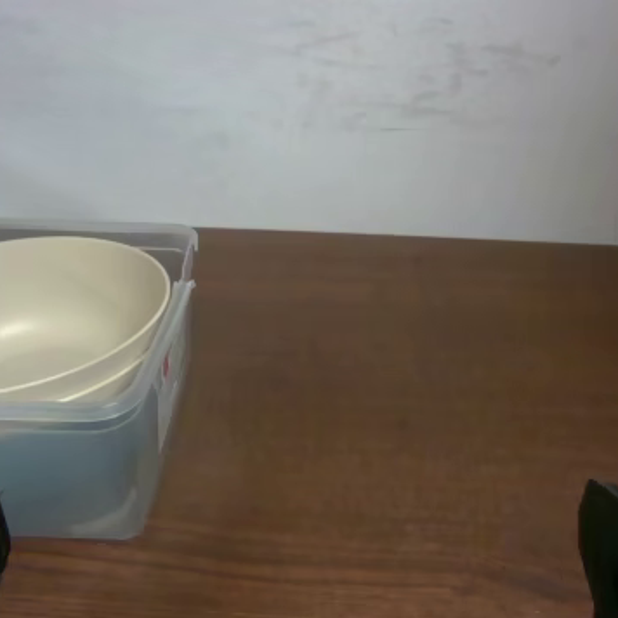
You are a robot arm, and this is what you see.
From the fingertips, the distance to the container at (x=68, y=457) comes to 6.7 inches.
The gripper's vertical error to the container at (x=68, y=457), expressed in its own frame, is 3.3 inches down.
